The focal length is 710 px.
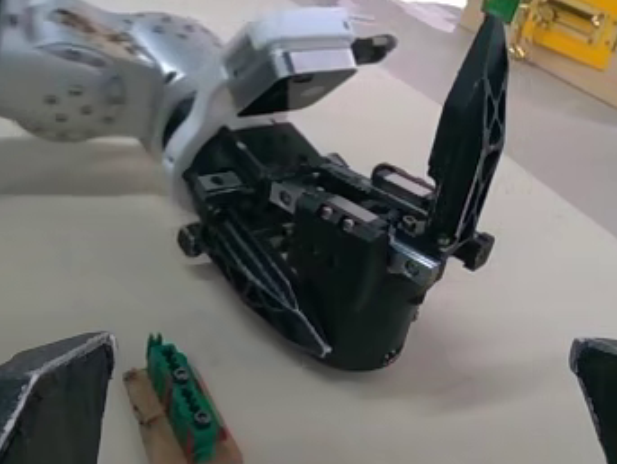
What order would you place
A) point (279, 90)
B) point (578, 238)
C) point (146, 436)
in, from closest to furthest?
point (146, 436) < point (279, 90) < point (578, 238)

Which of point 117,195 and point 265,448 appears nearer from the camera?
point 265,448

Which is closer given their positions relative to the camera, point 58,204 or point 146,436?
point 146,436

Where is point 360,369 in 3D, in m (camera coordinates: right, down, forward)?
(0.021, 0.055, 0.281)

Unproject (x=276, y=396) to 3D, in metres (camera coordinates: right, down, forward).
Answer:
(-0.012, 0.061, 0.260)

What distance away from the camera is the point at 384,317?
0.872 feet

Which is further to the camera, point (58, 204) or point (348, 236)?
point (58, 204)

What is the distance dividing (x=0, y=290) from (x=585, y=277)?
302 millimetres

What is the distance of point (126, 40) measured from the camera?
0.341 metres

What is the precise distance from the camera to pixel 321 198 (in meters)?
0.268

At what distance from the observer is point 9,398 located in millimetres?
72

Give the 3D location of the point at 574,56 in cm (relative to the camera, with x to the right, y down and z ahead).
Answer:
(28.0, -18.3, 75.4)

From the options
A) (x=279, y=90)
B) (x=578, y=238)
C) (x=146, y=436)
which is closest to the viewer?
(x=146, y=436)

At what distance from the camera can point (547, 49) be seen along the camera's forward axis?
775 mm

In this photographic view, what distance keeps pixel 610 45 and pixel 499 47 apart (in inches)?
22.51

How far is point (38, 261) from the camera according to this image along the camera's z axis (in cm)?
29.9

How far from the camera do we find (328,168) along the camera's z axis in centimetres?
30.2

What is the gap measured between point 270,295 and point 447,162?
0.090 meters

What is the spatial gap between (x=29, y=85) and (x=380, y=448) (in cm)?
22.2

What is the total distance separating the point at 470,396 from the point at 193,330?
0.378ft

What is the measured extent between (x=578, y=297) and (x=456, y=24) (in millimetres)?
578

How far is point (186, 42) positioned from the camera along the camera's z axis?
1.150 feet

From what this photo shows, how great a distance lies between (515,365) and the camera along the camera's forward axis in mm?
309
